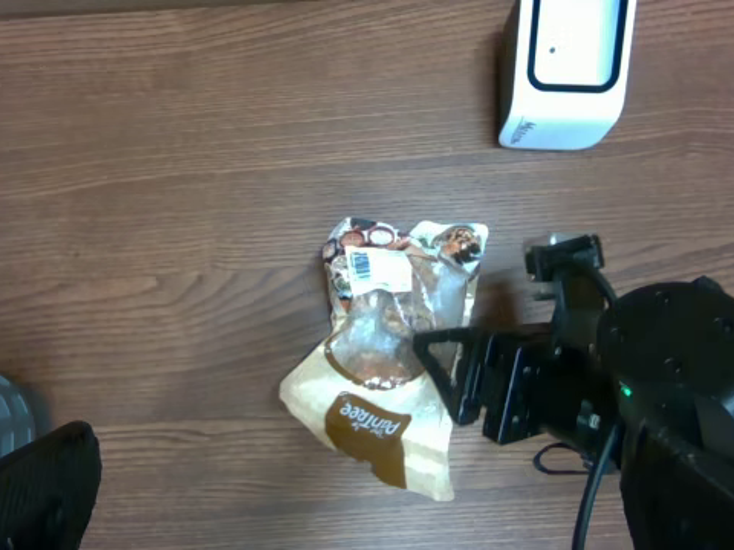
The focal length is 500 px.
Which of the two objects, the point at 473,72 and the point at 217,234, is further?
the point at 473,72

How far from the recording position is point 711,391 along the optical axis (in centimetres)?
18.4

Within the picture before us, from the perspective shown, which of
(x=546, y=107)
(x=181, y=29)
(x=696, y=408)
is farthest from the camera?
(x=181, y=29)

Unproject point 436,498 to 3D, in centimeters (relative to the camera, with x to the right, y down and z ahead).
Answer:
(5.3, 17.1, 37.9)

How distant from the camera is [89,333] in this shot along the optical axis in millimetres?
414

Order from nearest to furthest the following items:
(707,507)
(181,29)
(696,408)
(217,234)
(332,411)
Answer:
(707,507) → (696,408) → (332,411) → (217,234) → (181,29)

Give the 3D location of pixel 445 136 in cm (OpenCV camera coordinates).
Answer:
(7.0, -12.5, 44.9)

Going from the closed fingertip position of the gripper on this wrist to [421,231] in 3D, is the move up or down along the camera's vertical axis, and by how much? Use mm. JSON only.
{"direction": "up", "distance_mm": 72}

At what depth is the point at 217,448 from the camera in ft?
1.324

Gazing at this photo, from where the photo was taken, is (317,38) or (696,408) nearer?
(696,408)

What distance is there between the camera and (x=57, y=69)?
449 millimetres

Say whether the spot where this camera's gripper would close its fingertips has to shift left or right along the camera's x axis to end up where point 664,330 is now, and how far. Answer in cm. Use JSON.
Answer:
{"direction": "right", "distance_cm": 12.9}

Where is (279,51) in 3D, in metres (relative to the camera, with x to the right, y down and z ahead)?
(-0.082, -0.208, 0.457)

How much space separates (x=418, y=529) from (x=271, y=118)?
0.373 meters

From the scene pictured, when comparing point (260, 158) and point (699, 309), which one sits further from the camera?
point (260, 158)

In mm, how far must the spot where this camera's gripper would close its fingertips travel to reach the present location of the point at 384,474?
302

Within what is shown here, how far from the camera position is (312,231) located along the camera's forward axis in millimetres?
433

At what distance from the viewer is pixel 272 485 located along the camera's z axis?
0.401 meters

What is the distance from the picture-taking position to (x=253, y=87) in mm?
451

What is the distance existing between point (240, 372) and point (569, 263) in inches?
10.56

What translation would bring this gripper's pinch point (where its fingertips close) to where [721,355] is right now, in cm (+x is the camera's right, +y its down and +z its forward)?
(13.9, -0.3, 9.7)

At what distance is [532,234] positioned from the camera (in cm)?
43.8

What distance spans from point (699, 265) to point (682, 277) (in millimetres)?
19

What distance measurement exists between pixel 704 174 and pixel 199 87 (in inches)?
18.27

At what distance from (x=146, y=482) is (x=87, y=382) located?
0.315 ft

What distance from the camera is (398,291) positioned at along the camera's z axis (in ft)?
1.287

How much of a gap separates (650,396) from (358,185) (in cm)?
29.5
